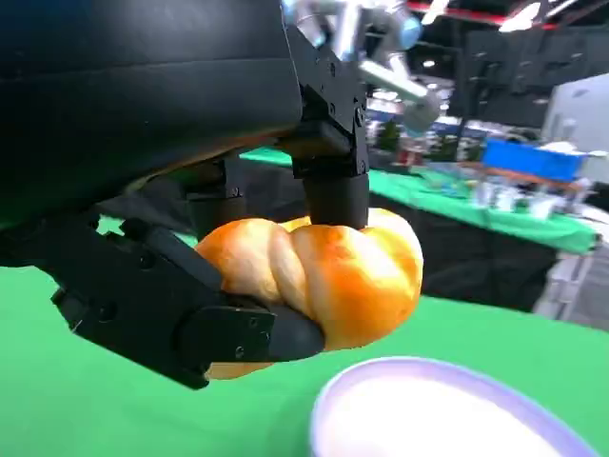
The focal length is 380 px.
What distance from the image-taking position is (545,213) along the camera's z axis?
3.154 feet

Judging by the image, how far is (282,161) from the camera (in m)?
0.967

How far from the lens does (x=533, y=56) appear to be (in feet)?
7.539

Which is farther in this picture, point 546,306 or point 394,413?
point 546,306

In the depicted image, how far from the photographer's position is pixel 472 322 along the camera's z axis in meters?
0.481

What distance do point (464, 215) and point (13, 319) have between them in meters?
0.910

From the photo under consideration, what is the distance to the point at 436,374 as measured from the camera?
12.63 inches

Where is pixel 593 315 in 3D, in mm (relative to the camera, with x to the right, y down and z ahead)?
(795, 241, 1039)

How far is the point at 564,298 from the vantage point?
3.161ft

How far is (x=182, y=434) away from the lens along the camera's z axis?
243mm

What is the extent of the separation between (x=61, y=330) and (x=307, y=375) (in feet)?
0.715

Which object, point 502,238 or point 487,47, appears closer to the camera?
point 502,238

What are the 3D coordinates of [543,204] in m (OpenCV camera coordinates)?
(0.604, -0.067, 0.959)

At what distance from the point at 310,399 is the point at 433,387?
10.5 cm

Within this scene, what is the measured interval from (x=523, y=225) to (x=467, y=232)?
0.443 ft

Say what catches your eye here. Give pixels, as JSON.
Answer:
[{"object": "roll", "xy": [333, 271]}]

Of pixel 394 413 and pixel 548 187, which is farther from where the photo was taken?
pixel 548 187

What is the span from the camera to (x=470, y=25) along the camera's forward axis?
3.554 metres
